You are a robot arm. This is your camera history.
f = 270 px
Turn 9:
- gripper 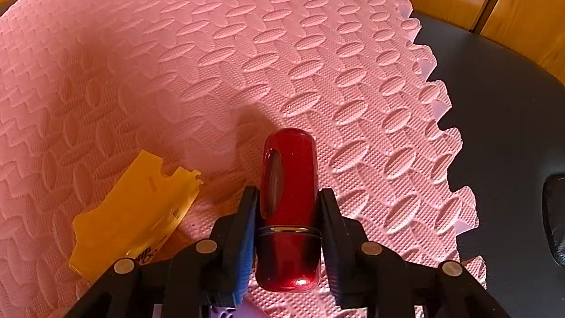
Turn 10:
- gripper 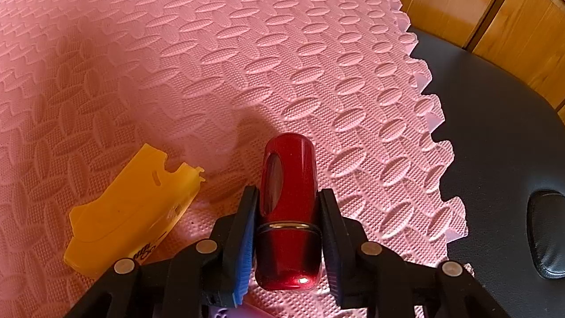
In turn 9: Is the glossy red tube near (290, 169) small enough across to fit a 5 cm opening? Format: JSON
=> {"value": true}
